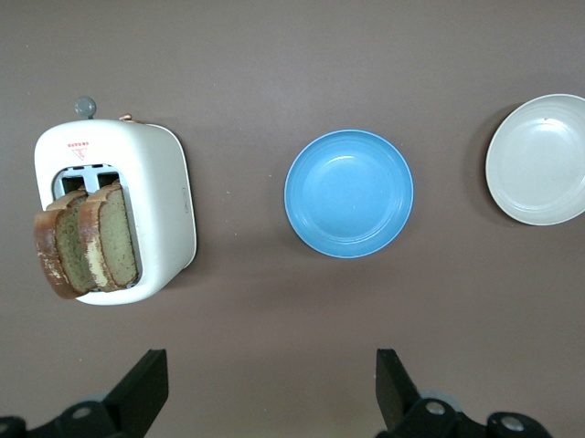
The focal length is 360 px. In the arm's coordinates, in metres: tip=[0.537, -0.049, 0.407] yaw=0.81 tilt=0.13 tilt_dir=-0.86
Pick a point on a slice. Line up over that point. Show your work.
Slice: at (59, 250)
Spot straight below the gripper: (291, 207)
Error right in the picture ≈ -0.227 m
Error up in the picture ≈ -0.001 m
Picture right, in the arm's axes = (cos(yaw), sin(yaw)) = (cos(0.81), sin(0.81)) = (0.689, 0.724)
Picture up, in the arm's axes = (-sin(yaw), cos(yaw)) = (-0.724, 0.689)
Move = error right × picture right + error up × picture up = -0.227 × (0.689, 0.724) + (-0.001) × (-0.724, 0.689) = (-0.156, -0.165) m
Target = tip + move = (0.537, -0.049) + (-0.156, -0.165) = (0.381, -0.214) m
Distance to move = √((-0.156)² + (-0.165)²) = 0.227 m
Lined up before moving (within 0.02 m)? 0.227 ≥ 0.02, so no
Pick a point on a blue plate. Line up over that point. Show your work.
Blue plate: at (348, 187)
Spot straight below the gripper: (291, 207)
Error right in the picture ≈ 0.090 m
Error up in the picture ≈ 0.027 m
Picture right, in the arm's axes = (cos(yaw), sin(yaw)) = (cos(0.81), sin(0.81)) = (0.689, 0.724)
Picture up, in the arm's axes = (-sin(yaw), cos(yaw)) = (-0.724, 0.689)
Move = error right × picture right + error up × picture up = 0.090 × (0.689, 0.724) + 0.027 × (-0.724, 0.689) = (0.042, 0.084) m
Target = tip + move = (0.537, -0.049) + (0.042, 0.084) = (0.579, 0.035) m
Distance to move = √(0.042² + 0.084²) = 0.094 m
Lined up before moving (within 0.02 m)? 0.094 ≥ 0.02, so no
